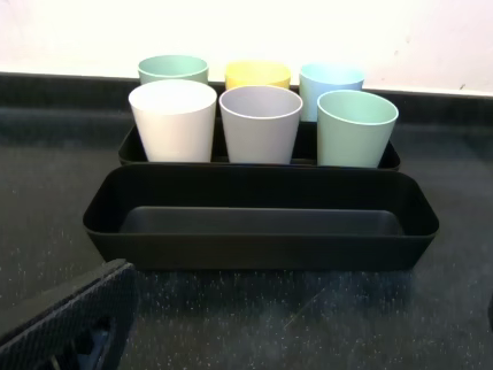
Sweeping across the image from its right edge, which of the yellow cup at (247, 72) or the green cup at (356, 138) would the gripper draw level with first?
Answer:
The green cup
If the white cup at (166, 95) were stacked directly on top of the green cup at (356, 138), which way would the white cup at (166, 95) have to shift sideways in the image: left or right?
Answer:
Right
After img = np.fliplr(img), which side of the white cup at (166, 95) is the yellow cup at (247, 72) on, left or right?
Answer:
Left
